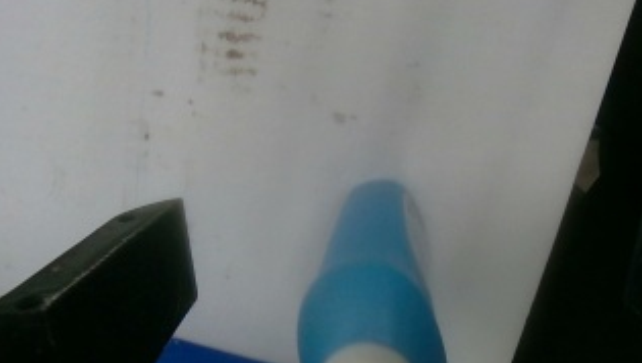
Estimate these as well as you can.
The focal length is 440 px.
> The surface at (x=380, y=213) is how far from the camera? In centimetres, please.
It's roughly 23.0 cm from the lens.
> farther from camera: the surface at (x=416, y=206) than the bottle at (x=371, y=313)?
yes
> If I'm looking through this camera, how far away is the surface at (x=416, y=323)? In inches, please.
5.7 in.
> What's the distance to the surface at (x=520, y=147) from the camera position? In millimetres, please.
I'd estimate 281 mm.
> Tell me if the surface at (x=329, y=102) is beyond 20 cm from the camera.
yes
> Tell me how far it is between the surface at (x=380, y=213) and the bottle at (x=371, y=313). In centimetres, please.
approx 9.2 cm
